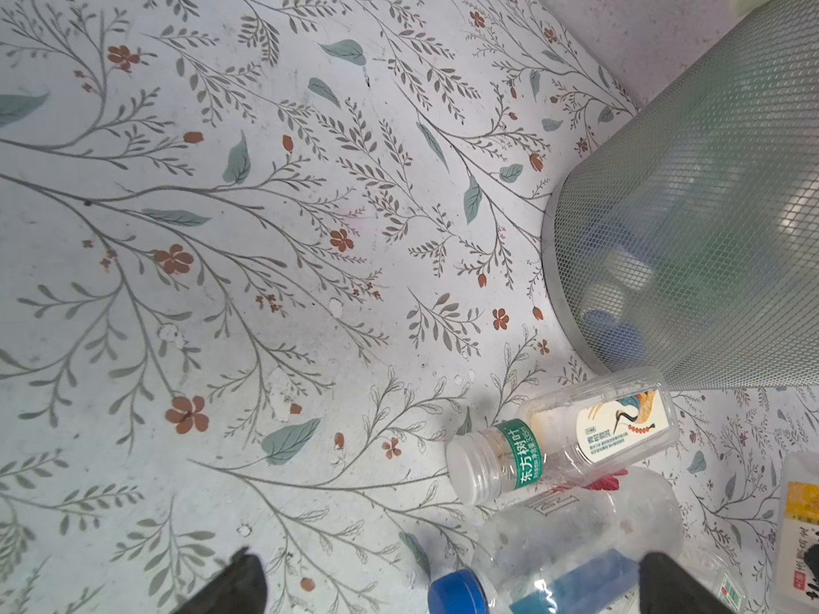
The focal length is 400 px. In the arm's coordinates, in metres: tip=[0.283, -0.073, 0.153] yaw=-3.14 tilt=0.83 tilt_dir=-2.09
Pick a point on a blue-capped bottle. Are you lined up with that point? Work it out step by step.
Blue-capped bottle: pixel (539, 570)
Where the gripper would land, going straight down: (326, 505)
Offset right in the image ≈ 0.104 m
Offset up in the image ≈ -0.033 m
Image right, in the arm's axes = (cos(yaw), sin(yaw)) = (cos(-3.14), sin(-3.14)) = (-1.000, -0.002)
Image up, in the arm's axes = (-sin(yaw), cos(yaw)) = (0.002, -1.000)
Move = offset right * image right + offset up * image up = 0.104 * (-1.000, -0.002) + (-0.033) * (0.002, -1.000) = (-0.104, 0.033) m
New position = tip + move = (0.283, -0.073) + (-0.104, 0.033) = (0.179, -0.040) m
Length of the move = sqrt((-0.104)^2 + 0.033^2) = 0.109 m
Lined up (within 0.02 m)? 0.109 >= 0.02, so no
